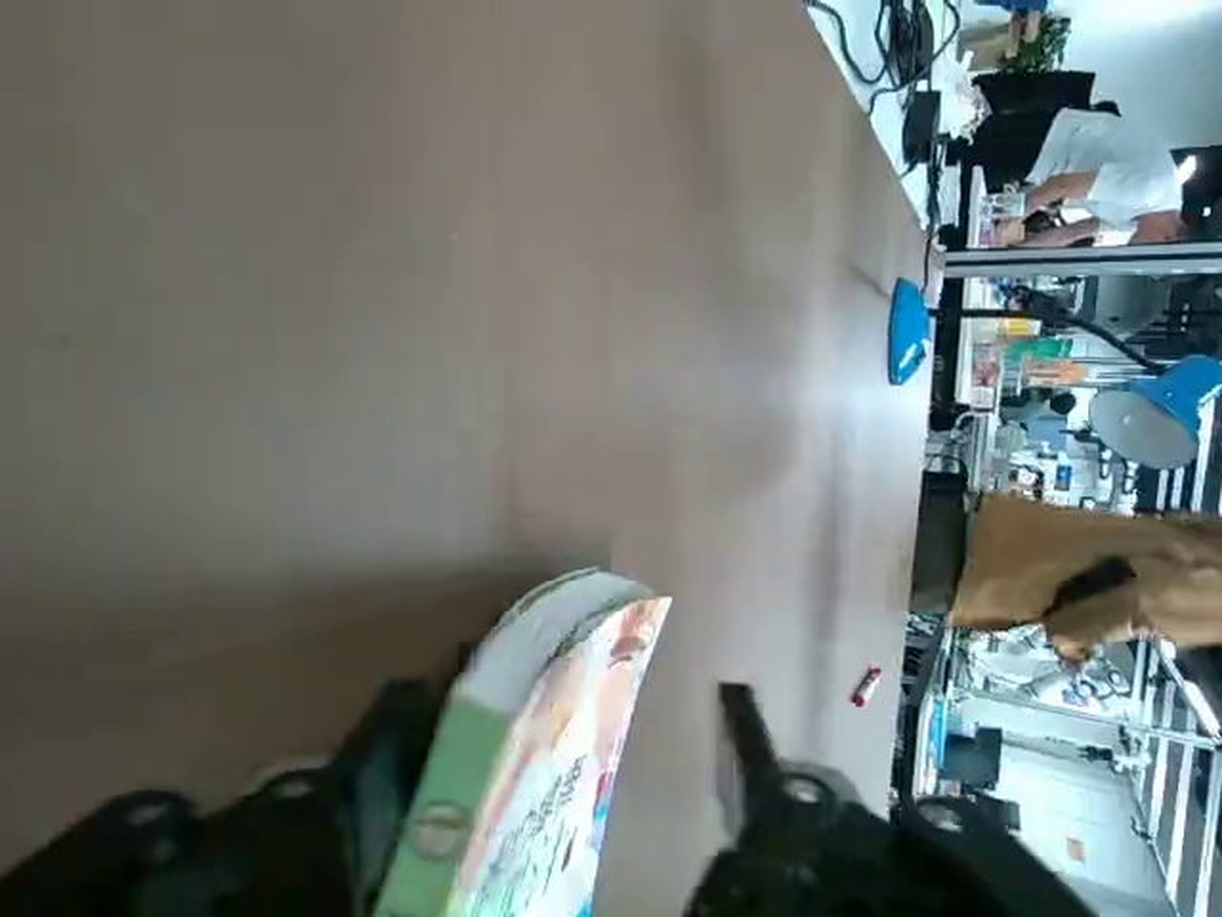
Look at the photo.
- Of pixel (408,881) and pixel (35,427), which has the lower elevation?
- Pixel (35,427) is lower.
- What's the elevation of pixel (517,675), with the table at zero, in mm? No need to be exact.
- Its height is 51 mm.
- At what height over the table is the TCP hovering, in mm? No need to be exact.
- The tips are 78 mm up.
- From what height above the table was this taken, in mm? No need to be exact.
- The camera is at 155 mm.
